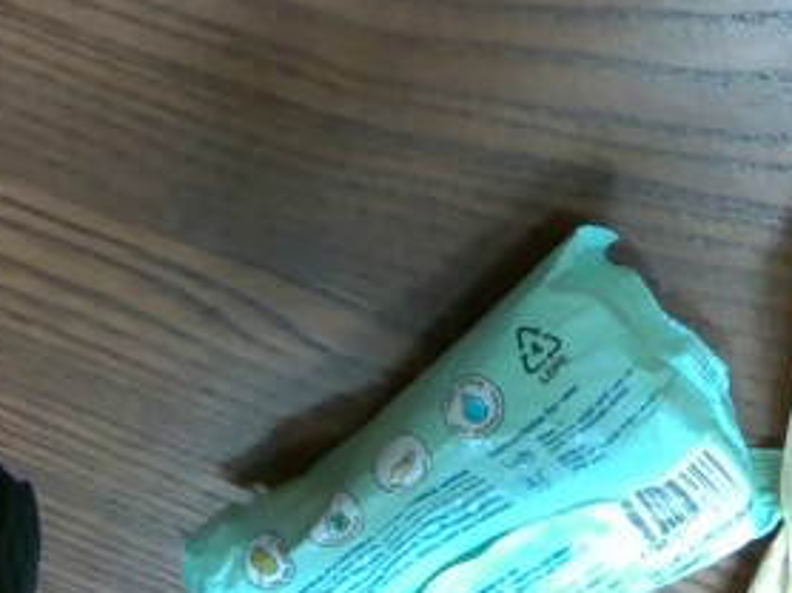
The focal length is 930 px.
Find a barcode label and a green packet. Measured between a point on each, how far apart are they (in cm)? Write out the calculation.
Barcode label: at (690, 503), depth ≈ 19.7 cm
Green packet: at (551, 480), depth ≈ 19.3 cm
Difference across the image ≈ 3.1 cm
Depth difference = 19.7 - 19.3 = 0.4 cm
Distance = √(difference across the image² + depth difference²) = √(3.1² + 0.4²) = 3.1 cm
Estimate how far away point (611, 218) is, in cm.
20.7
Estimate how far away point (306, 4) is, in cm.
20.4
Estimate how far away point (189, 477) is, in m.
0.23
